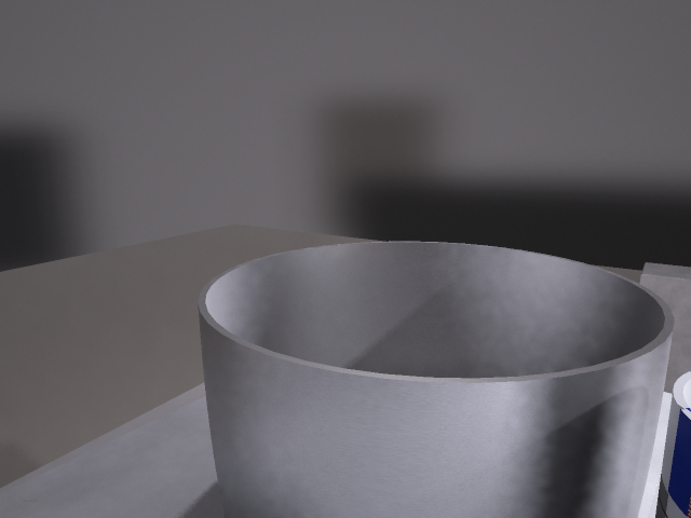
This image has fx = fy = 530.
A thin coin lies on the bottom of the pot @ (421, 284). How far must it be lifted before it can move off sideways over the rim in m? roughly 0.136 m
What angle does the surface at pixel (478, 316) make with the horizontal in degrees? roughly 88 deg
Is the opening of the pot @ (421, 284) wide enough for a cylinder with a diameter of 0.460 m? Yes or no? no
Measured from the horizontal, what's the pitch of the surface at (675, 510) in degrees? roughly 90 deg
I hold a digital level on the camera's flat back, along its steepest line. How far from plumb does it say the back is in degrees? roughly 13 deg
